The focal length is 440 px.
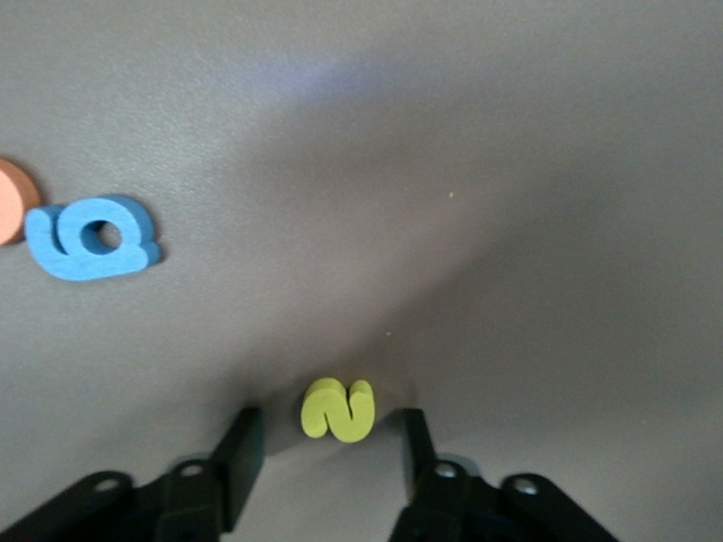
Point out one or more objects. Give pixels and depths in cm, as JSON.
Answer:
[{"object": "blue g-like letter", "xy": [90, 236], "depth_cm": 13.2}]

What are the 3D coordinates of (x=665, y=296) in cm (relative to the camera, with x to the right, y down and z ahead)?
(10.5, 0.8, 15.0)

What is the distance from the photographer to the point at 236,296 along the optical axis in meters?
0.144

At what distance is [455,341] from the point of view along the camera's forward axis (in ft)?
0.495

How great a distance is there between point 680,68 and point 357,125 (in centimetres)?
10.0

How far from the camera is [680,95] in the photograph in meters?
0.134

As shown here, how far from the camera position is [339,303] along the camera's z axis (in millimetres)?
146

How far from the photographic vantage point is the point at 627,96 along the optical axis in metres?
0.134

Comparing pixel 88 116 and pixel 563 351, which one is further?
pixel 563 351

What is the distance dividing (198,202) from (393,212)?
61 mm

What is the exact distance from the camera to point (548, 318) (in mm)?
150

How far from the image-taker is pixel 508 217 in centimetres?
14.1

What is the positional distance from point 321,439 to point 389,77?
12.4cm

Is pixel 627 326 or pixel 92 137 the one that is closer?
pixel 92 137

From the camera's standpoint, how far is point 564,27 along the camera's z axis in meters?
0.128

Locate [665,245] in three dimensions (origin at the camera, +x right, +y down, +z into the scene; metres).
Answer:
(0.102, -0.009, 0.146)

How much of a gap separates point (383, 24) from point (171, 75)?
64 millimetres
